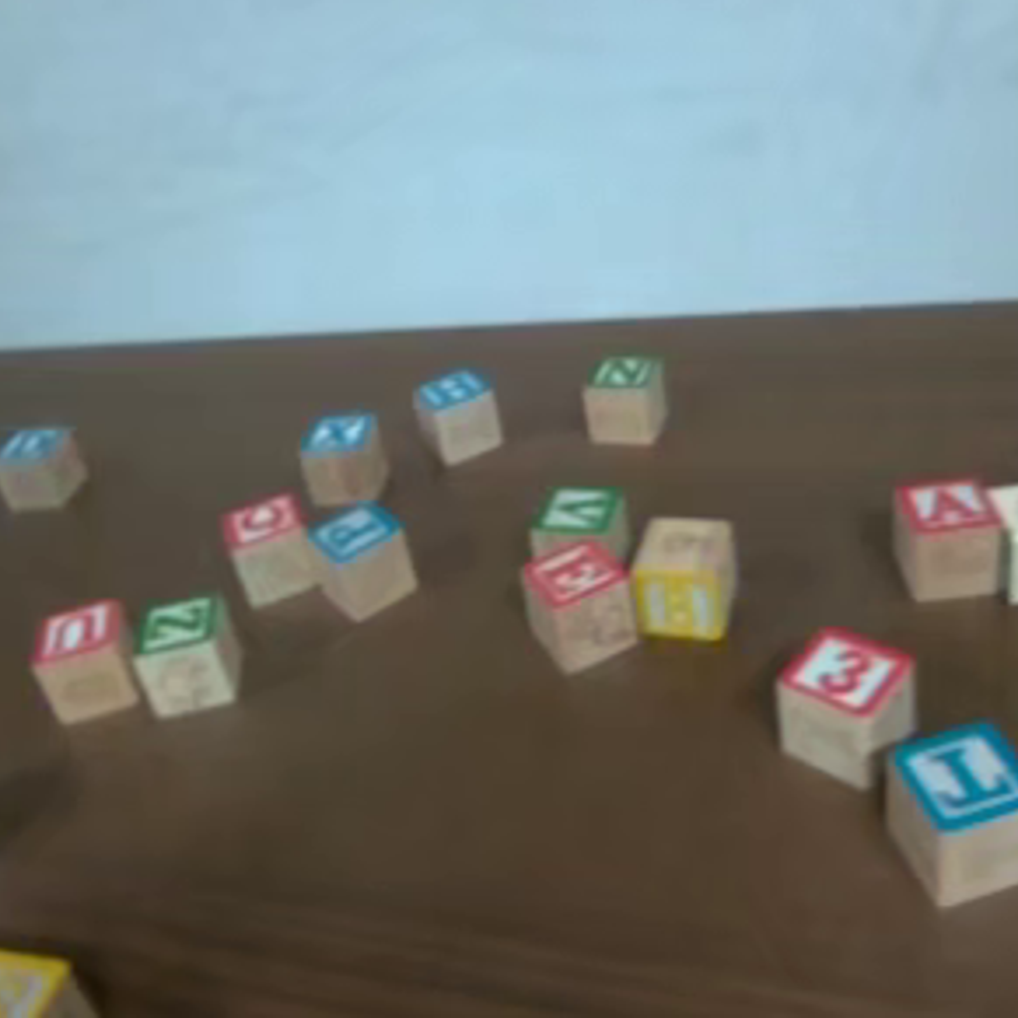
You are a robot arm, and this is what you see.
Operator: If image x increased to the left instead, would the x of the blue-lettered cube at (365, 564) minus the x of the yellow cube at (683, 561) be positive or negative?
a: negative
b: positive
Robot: b
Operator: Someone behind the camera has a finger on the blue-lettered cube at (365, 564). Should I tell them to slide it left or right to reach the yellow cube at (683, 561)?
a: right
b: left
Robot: a
